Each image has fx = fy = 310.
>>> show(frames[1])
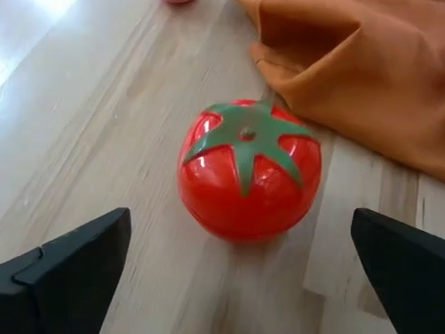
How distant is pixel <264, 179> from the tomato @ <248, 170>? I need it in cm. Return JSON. {"answer_cm": 0.6}
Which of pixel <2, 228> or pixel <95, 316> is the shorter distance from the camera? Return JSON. {"answer": "pixel <95, 316>"}
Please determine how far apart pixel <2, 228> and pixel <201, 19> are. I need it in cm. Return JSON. {"answer_cm": 15.9}
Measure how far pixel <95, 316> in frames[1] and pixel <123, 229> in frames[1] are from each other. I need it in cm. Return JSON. {"answer_cm": 2.6}
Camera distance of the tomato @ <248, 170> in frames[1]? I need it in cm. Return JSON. {"answer_cm": 9.8}
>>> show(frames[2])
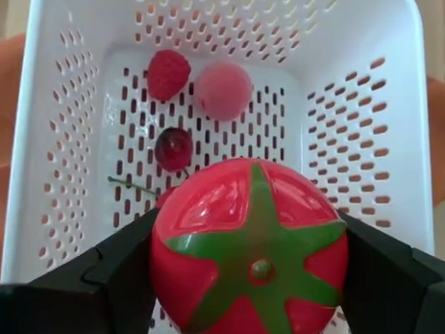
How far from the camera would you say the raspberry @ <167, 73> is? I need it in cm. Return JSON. {"answer_cm": 17.3}
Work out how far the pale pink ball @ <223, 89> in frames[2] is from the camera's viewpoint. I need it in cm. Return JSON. {"answer_cm": 17.4}
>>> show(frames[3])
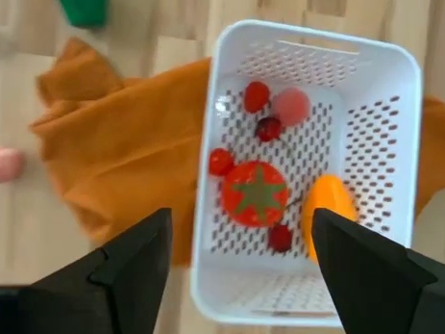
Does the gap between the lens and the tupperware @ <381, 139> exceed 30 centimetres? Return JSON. {"answer": false}
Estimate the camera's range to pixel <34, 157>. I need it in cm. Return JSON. {"answer_cm": 27.2}
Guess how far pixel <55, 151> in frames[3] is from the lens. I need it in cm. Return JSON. {"answer_cm": 25.7}
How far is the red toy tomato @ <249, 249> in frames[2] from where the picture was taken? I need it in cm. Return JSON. {"answer_cm": 7.3}
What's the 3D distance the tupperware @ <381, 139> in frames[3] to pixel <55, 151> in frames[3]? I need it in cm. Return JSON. {"answer_cm": 26.7}
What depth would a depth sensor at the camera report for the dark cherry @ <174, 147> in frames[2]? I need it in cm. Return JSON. {"answer_cm": 17.3}
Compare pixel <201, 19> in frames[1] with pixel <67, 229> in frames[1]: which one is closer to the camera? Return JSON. {"answer": "pixel <67, 229> in frames[1]"}
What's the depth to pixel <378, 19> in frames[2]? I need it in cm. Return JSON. {"answer_cm": 14.3}
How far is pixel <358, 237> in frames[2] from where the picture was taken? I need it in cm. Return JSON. {"answer_cm": 8.2}
